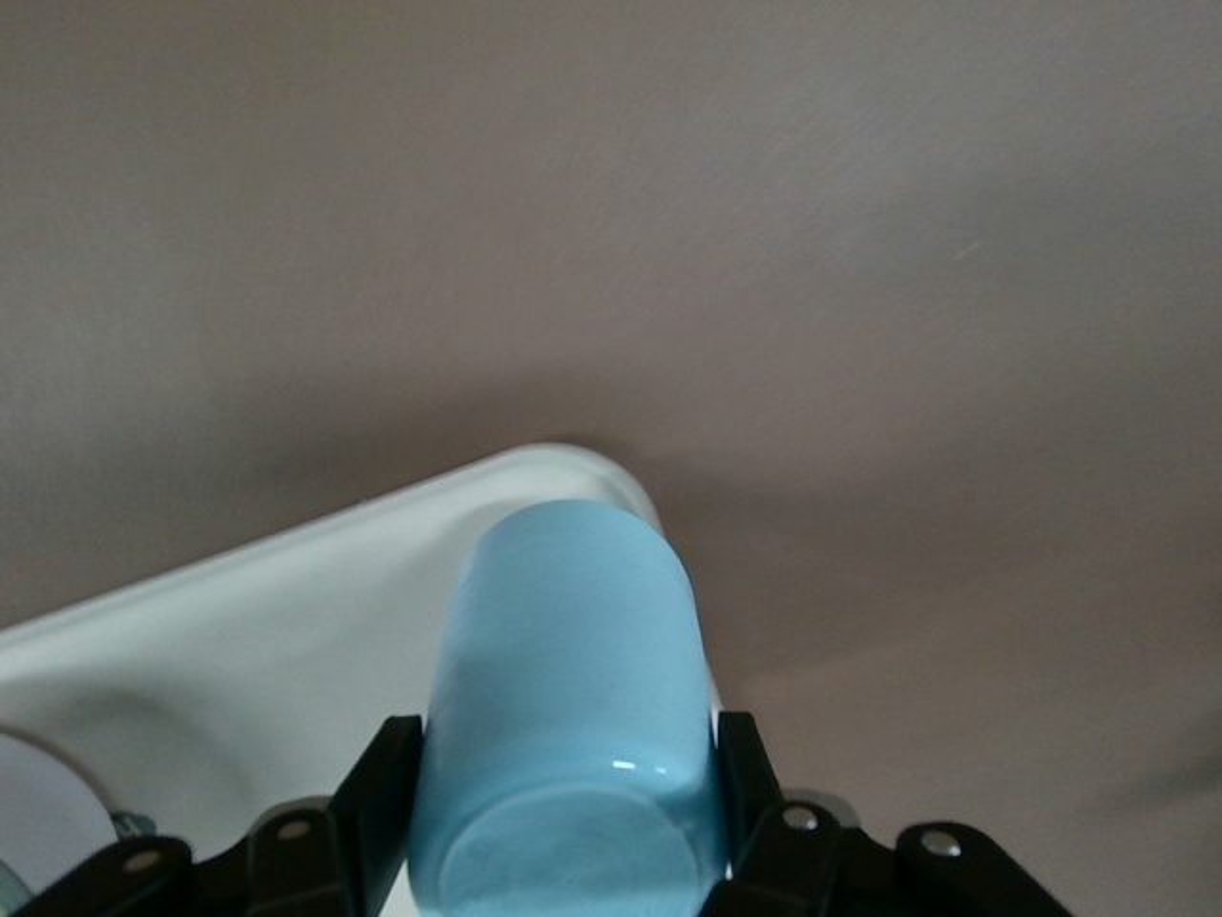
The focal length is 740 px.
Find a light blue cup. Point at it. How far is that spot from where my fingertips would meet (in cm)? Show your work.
Where the fingertips would meet: at (570, 746), depth ~ 16.4 cm
Light blue cup: at (566, 801), depth ~ 11.9 cm
Ahead = object depth - fingertip depth = 11.9 - 16.4 = -4.5 cm
Right of the fingertips ~ 0.2 cm
Down from the fingertips ~ -0.8 cm
Straight-line distance = sqrt(ahead**2 + right**2 + down**2) = sqrt((-4.5)**2 + 0.2**2 + (-0.8)**2) = 4.6 cm
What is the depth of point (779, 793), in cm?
12.2
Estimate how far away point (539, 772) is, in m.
0.119
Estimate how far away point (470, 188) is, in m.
0.208
